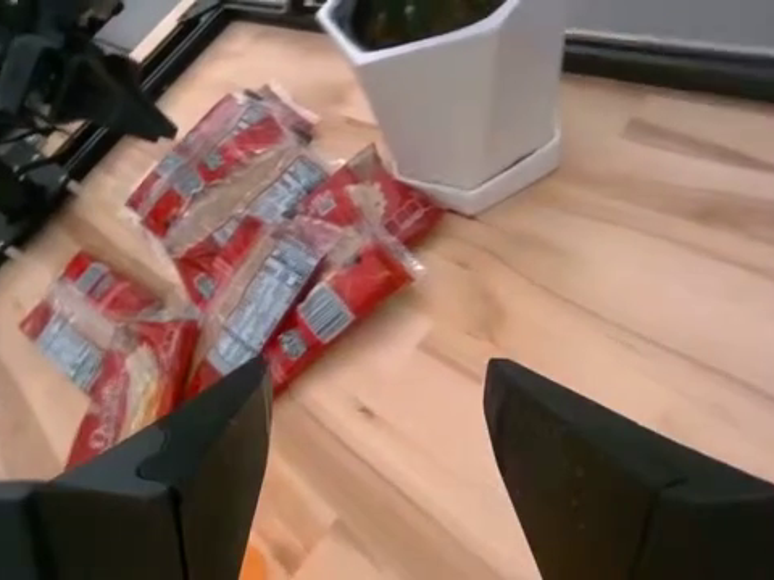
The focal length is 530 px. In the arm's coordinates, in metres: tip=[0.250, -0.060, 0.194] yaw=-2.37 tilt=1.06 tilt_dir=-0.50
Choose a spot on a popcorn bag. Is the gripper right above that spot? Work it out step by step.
Popcorn bag: at (113, 337)
Going straight down, the gripper lands at: (546, 547)
Gap right in the picture ≈ -0.314 m
Gap up in the picture ≈ 0.186 m
Picture right, in the arm's axes = (cos(yaw), sin(yaw)) = (cos(-2.37), sin(-2.37)) = (-0.717, -0.697)
Picture up, in the arm's axes = (-sin(yaw), cos(yaw)) = (0.697, -0.717)
Move = gap right · picture right + gap up · picture up = -0.314 · (-0.717, -0.697) + 0.186 · (0.697, -0.717) = (0.355, 0.085) m
Target = tip + move = (0.250, -0.060) + (0.355, 0.085) = (0.605, 0.025) m
Distance to move = √(0.355² + 0.085²) = 0.365 m
Lined up (within 0.02 m)? 0.365 ≥ 0.02, so no
